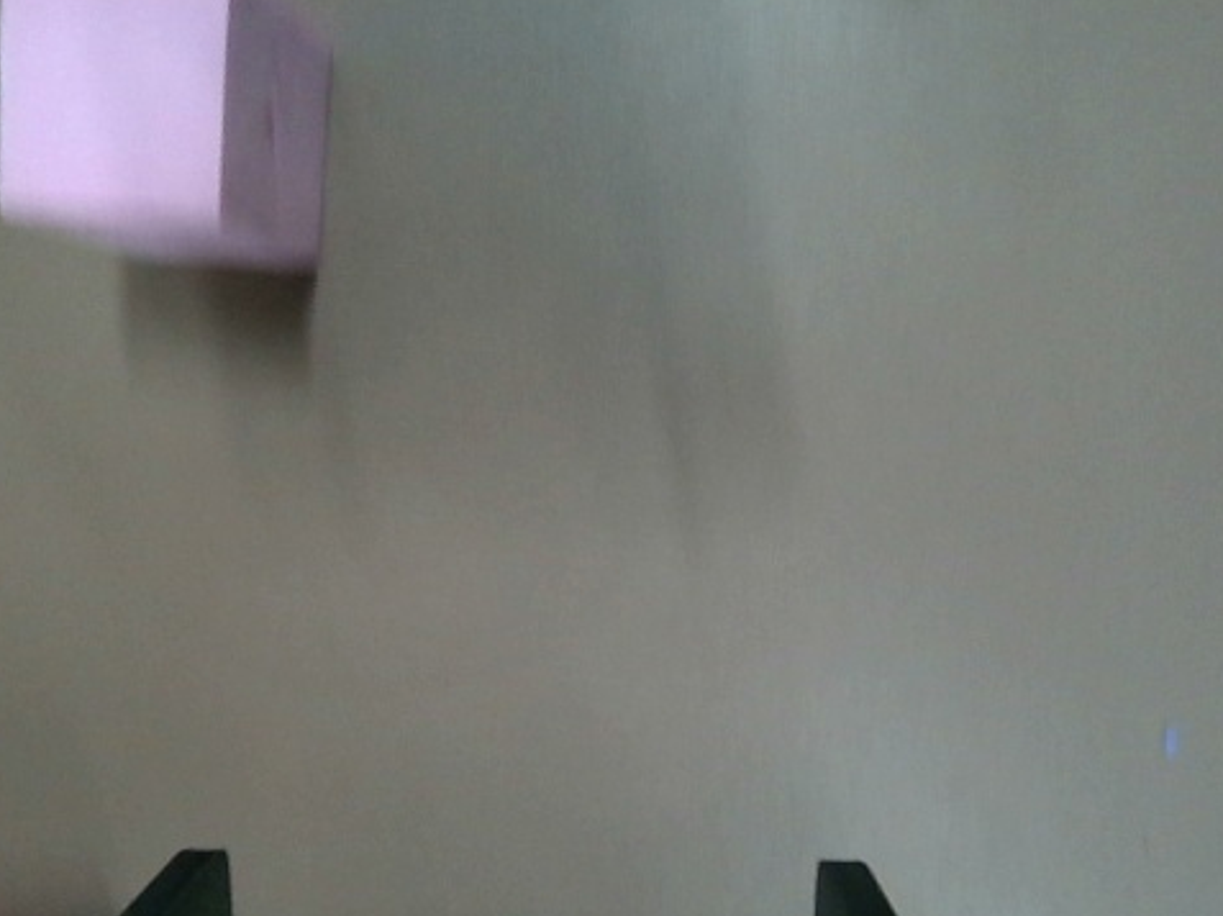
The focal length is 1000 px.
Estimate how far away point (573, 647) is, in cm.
29.2
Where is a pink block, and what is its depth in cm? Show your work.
Position in the image: (160, 85)
Opposite edges: (0, 93), (326, 105)
Size in pixels = √((326 − 0)² + (105 − 93)²) = 326 px
Actual size ≈ 8.2 cm
Depth = focal length × actual size ÷ size in pixels = 1000 × 8.2 ÷ 326 = 25.2 cm
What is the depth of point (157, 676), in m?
0.310
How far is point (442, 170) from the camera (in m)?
0.287
